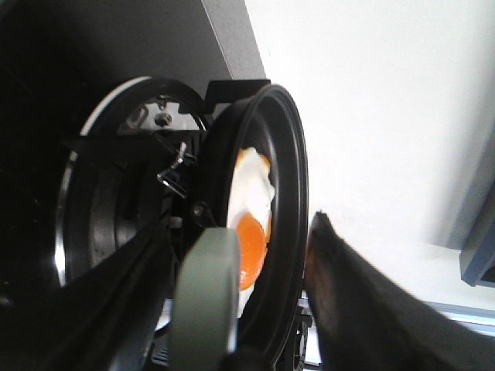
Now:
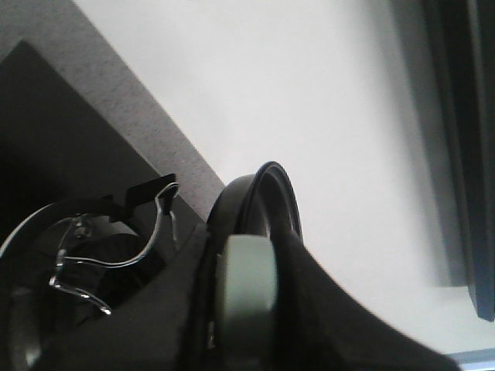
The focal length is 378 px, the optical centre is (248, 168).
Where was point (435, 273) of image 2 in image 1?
[437, 233]
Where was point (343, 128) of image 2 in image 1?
[426, 72]
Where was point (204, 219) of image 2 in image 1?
hidden
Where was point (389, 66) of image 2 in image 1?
out of view
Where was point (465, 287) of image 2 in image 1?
[459, 252]
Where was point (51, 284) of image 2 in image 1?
[158, 177]
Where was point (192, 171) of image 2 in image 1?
[251, 75]
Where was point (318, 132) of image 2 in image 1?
[397, 68]
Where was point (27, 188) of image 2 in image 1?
[117, 54]
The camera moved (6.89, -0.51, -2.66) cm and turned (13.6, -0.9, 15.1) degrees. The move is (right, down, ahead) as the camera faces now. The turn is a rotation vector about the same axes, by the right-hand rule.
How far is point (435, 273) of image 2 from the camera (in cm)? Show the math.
Same point in image 1: (437, 233)
Lens distortion: small
Corrected for the turn = (437, 233) rotated by (-13.6, 0.9, -15.1) degrees = (479, 273)
Parallax in x = 479 − 435 = 44 px
Pixels from centre = 479 − 248 = 231 px
Depth = (focal length × move right − pixels from centre × move ahead) ÷ parallax = (378 × 6.89 − 231 × (-2.66)) ÷ 44 = (2604.42 − (-614.46)) ÷ 44 = 3218.88 ÷ 44 = 73.2 cm
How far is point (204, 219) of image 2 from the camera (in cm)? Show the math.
Same point in image 1: hidden, so can't triangulate
Depth by eye ≈ 48.5 cm
